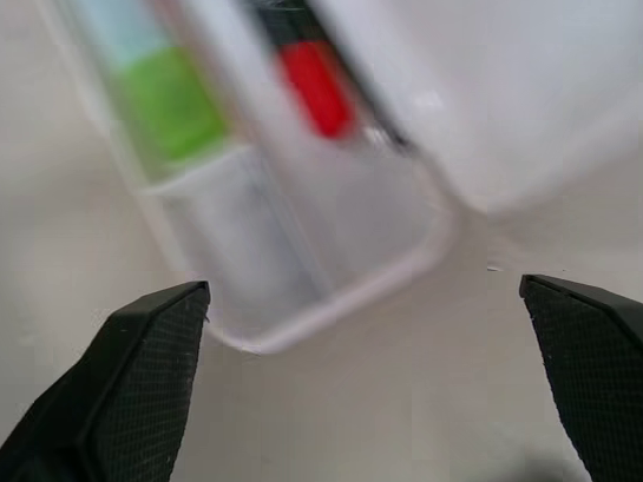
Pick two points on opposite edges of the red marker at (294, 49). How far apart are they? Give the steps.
Physical size ≈ 1.7 cm
Opposite edges: (277, 58), (318, 37)
Size in the image = √((318 - 277)² + (58 - 37)²) = 46 px
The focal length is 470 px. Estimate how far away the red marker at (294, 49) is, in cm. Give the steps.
Depth = focal length · physical size / size in the image = 470 · 1.7 / 46 = 17.4 cm
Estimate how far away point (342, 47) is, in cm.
17.0
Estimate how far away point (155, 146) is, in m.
0.174
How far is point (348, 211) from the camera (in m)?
0.163
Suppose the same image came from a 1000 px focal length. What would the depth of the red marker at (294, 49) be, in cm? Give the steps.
Depth = focal length · physical size / size in the image = 1000 · 1.7 / 46 = 37.0 cm
